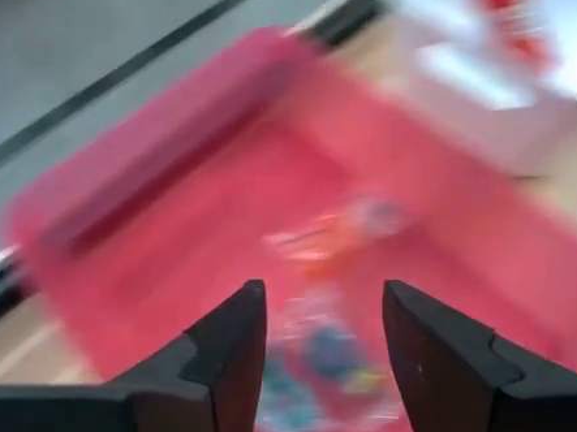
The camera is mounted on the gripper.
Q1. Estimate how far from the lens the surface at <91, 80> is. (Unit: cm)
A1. 155.1 centimeters

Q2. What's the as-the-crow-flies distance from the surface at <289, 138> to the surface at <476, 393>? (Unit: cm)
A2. 24.0 centimeters

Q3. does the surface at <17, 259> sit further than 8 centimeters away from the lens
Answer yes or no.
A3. yes

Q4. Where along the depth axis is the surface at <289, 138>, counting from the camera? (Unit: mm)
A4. 287 millimeters

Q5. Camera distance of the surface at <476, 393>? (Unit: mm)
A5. 62 millimeters

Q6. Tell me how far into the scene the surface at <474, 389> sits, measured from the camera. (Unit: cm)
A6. 6.3 centimeters

